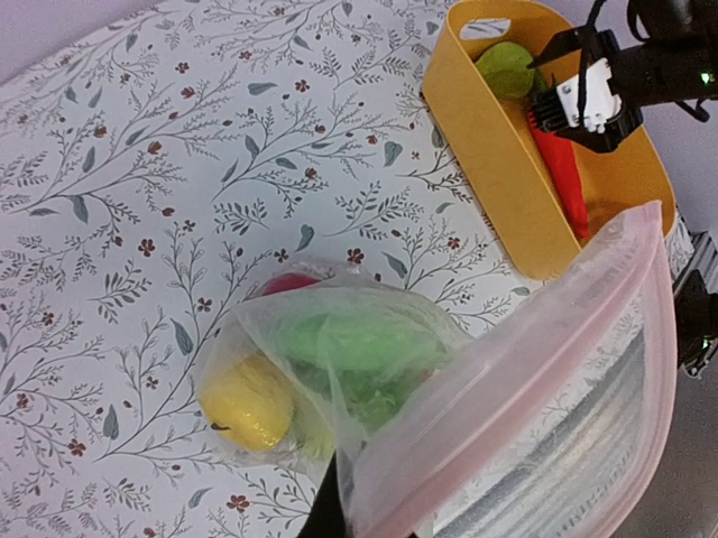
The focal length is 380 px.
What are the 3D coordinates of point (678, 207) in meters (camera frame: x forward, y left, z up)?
(0.532, -0.601, 0.105)

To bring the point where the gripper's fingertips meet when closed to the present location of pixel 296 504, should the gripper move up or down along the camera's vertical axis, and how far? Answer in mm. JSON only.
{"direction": "down", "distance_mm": 166}

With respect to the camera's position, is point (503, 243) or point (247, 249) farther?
point (503, 243)

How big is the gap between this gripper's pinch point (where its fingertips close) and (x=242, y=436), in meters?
0.18

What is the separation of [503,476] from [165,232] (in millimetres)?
419

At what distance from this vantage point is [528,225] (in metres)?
0.34

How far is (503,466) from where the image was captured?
343 mm

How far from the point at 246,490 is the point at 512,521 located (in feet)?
0.93

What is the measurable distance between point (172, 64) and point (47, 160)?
0.18 metres

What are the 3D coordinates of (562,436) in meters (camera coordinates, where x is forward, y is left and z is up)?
(0.364, -0.237, -0.198)

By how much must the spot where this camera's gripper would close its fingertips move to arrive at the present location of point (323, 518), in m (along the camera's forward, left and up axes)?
(-0.033, 0.006, 0.005)

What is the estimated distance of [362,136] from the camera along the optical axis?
388 millimetres

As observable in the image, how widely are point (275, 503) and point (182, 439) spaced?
10.1cm

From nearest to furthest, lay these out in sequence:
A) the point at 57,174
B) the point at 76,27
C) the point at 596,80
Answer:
the point at 596,80, the point at 57,174, the point at 76,27

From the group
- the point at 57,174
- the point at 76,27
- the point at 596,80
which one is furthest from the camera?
the point at 76,27

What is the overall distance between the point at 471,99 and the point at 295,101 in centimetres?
18.3

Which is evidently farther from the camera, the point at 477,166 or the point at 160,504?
the point at 477,166

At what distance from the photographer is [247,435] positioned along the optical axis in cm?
23.8

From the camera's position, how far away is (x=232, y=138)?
1.180 feet

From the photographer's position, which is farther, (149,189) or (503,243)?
(503,243)

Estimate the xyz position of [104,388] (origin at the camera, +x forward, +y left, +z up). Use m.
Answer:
(0.285, 0.228, -0.113)

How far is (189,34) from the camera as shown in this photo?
377 mm

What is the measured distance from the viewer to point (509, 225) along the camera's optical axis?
36.3 centimetres

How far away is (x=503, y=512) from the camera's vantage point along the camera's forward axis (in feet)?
1.09

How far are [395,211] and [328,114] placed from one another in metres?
0.13

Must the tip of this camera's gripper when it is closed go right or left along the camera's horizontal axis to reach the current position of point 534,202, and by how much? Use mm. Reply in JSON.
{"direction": "right", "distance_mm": 160}

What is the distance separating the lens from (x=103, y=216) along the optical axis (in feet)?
1.04
